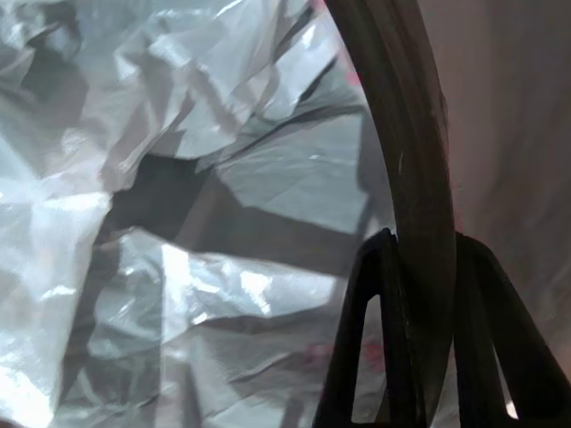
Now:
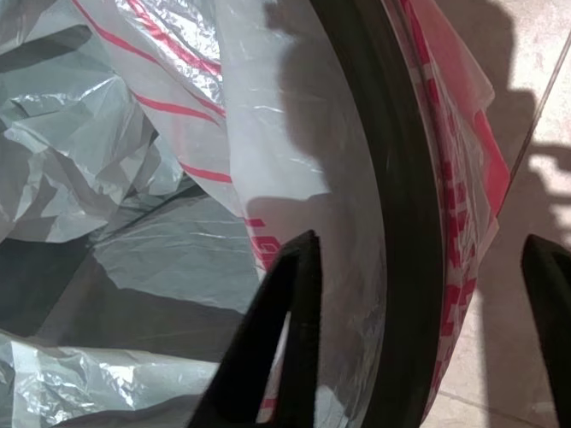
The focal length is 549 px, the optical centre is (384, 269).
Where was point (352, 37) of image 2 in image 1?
moved
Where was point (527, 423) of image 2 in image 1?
out of view
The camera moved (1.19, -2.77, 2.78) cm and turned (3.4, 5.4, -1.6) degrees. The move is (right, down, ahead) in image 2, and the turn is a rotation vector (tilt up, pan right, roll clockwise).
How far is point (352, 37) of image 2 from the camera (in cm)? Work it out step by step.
Same point in image 1: it moved, so can't triangulate
Estimated depth ≈ 8.9 cm
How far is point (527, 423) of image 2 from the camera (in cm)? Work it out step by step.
Same point in image 1: out of view, so can't triangulate
Estimated depth ≈ 43.0 cm
